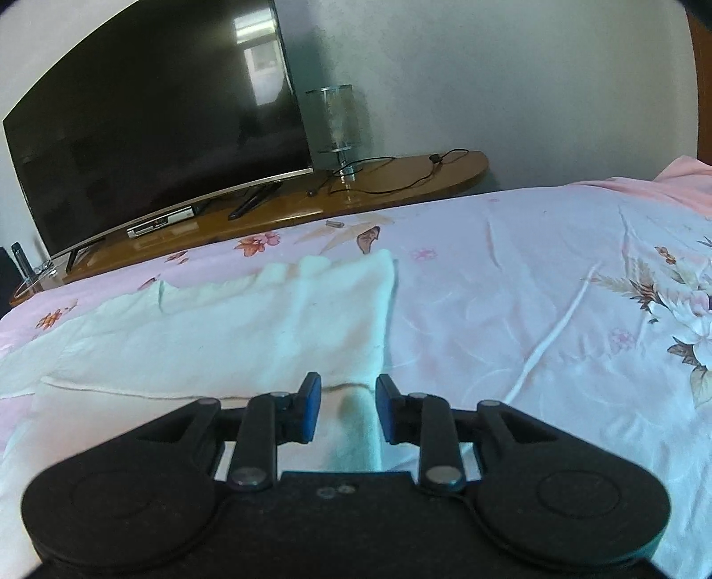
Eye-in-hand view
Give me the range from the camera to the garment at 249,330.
10.4 in

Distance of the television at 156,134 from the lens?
29.1 in

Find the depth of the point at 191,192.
33.4 in

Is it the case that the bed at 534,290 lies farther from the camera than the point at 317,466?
Yes

